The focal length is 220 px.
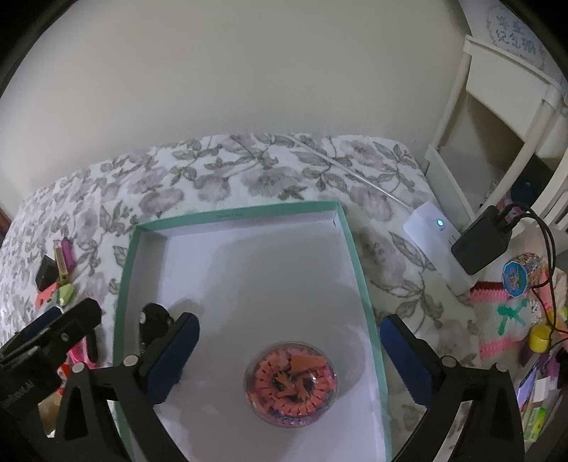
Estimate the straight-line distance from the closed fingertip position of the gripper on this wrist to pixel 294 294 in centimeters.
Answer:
7.1

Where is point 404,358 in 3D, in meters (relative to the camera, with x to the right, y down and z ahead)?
(0.051, 0.047, 0.077)

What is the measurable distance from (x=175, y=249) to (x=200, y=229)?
38 millimetres

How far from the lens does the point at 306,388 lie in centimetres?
13.5

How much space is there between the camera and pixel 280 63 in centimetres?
25.0

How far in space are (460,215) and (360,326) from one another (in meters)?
0.285

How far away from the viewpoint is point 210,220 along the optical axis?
0.724ft

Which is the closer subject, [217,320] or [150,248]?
[217,320]

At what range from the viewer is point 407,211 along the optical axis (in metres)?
0.257

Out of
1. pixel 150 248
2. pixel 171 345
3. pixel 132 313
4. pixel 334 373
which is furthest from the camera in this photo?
pixel 150 248

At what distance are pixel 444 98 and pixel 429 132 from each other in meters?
0.087

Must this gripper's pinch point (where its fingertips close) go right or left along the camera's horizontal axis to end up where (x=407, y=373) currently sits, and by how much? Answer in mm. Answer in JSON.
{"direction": "right", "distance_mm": 51}

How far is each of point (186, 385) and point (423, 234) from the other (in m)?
0.291

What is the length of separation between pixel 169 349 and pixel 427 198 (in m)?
0.348

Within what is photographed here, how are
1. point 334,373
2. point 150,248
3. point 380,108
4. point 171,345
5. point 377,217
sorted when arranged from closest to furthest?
point 171,345 → point 334,373 → point 150,248 → point 377,217 → point 380,108

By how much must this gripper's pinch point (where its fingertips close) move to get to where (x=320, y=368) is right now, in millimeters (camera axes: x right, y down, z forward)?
(23, 49, 12)

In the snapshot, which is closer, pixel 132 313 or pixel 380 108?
pixel 132 313

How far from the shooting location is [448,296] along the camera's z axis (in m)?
0.197

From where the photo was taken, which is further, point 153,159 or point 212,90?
point 153,159

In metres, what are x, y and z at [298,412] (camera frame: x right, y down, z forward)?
(0.008, 0.116, 0.126)

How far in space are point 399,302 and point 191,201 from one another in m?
0.272

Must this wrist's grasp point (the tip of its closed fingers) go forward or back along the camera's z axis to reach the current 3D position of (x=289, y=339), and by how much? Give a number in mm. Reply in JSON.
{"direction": "forward", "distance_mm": 49}

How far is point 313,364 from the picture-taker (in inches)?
5.60

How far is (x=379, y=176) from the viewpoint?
29.1 cm

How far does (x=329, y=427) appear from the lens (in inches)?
5.39

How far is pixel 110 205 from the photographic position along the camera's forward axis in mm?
256

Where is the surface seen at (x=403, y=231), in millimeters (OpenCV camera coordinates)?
(142, -23, 240)
